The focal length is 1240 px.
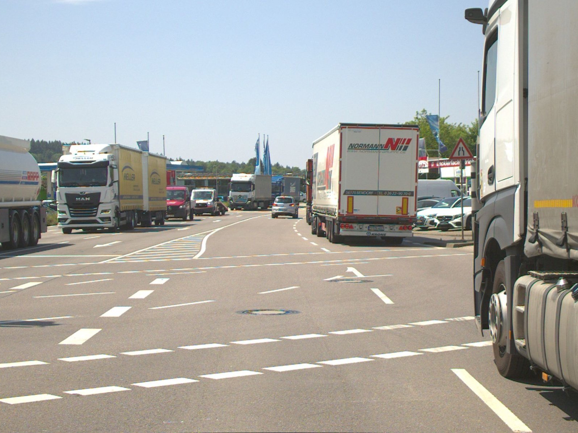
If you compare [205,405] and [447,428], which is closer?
[447,428]

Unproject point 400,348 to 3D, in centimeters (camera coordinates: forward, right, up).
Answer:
(1243, 112, -132)

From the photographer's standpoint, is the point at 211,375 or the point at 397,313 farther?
the point at 397,313

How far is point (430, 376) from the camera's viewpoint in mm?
10565

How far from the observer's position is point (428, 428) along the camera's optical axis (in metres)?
8.15

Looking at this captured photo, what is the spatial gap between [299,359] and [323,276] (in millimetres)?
11836

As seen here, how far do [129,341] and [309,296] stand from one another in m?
6.20

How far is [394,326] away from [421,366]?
3571 mm

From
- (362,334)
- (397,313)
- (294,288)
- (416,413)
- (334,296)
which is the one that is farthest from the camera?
(294,288)

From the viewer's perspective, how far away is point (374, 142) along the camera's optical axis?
3910 centimetres

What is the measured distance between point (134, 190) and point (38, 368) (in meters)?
47.2

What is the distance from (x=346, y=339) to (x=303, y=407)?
4.44m

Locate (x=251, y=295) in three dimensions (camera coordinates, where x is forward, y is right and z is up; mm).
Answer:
(18972, -571, -1206)

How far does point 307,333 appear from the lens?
45.1 ft

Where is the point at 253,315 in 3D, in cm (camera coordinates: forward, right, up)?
(1567, -45, -125)

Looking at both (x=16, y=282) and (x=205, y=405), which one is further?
(x=16, y=282)

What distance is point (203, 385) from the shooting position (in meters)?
9.87

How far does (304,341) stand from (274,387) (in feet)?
10.1

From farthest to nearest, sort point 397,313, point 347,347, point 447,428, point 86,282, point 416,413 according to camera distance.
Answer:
point 86,282, point 397,313, point 347,347, point 416,413, point 447,428

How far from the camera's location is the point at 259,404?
355 inches

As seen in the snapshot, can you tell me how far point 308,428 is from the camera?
26.7 feet

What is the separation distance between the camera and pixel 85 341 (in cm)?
1284

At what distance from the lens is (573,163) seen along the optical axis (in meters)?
7.82
